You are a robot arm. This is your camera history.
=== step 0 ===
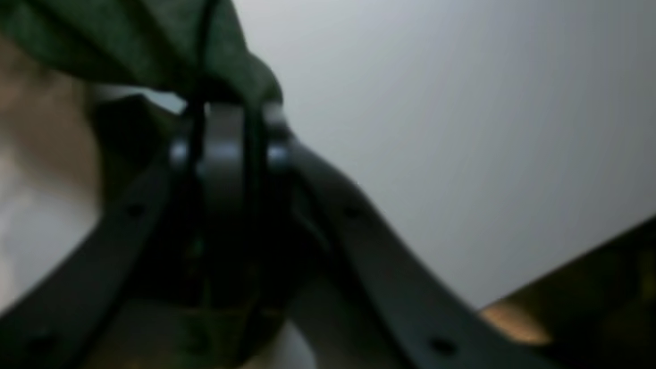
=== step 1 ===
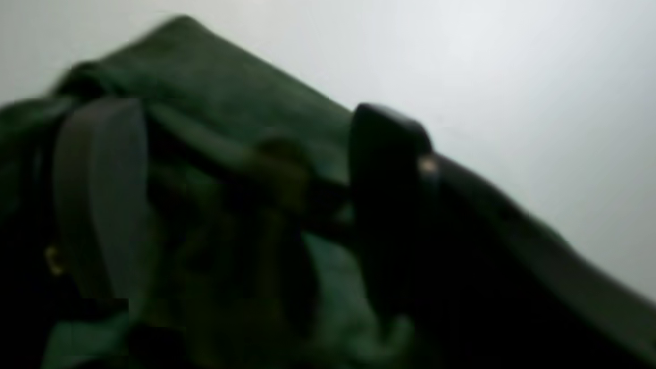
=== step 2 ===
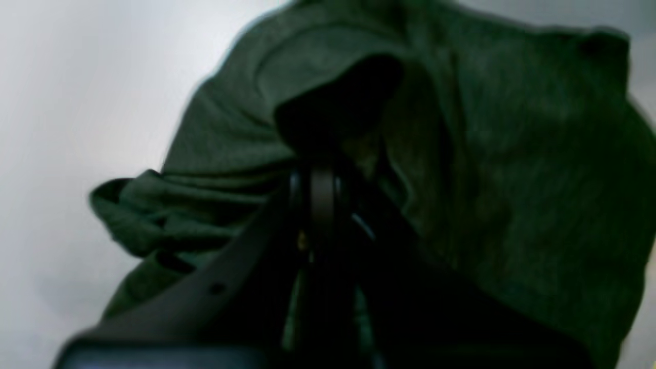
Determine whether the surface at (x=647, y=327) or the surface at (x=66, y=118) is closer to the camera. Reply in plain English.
Looking at the surface at (x=647, y=327) and the surface at (x=66, y=118), the camera sits closer to the surface at (x=647, y=327).

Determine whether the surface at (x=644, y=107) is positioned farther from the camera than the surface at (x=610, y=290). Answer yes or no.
Yes

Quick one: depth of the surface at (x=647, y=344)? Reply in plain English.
From the lens, the surface at (x=647, y=344) is about 140 millimetres away.

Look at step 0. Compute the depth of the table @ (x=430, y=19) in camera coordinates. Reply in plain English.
Along the camera's viewing axis, the table @ (x=430, y=19) is 192 millimetres out.

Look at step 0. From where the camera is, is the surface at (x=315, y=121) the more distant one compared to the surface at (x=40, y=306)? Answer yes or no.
Yes

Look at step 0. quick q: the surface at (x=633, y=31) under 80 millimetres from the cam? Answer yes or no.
No

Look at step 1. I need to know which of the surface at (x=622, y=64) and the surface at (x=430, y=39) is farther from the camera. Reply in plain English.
Between the surface at (x=622, y=64) and the surface at (x=430, y=39), the more distant from the lens is the surface at (x=622, y=64).

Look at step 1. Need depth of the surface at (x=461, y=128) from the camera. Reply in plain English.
The distance between the lens and the surface at (x=461, y=128) is 154 millimetres.

